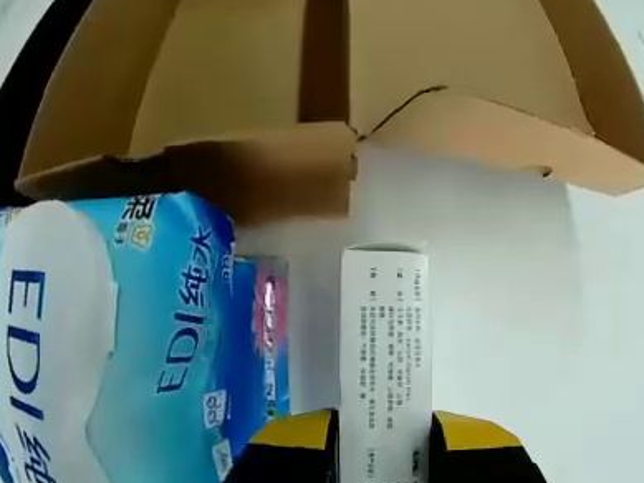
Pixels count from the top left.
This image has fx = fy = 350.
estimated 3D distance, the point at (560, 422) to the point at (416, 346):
146 millimeters
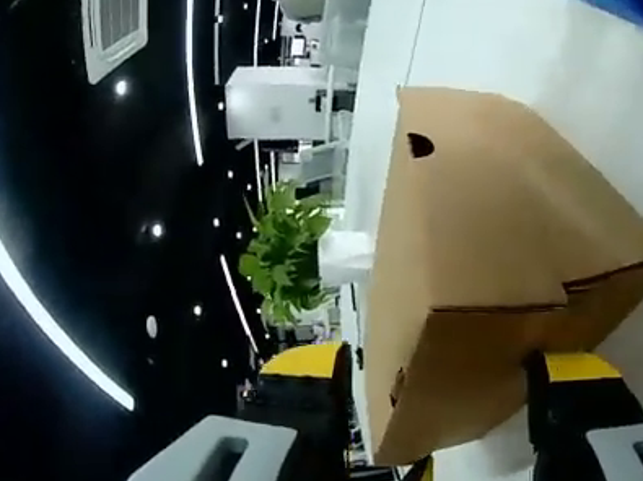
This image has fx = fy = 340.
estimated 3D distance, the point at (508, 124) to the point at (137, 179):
3924 millimeters
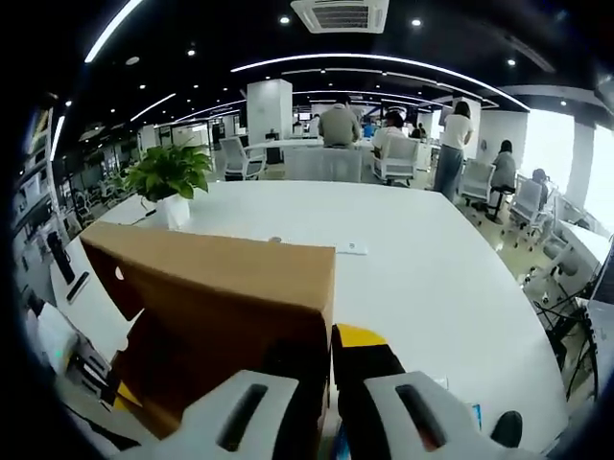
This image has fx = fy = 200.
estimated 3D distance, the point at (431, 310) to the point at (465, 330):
87 millimeters
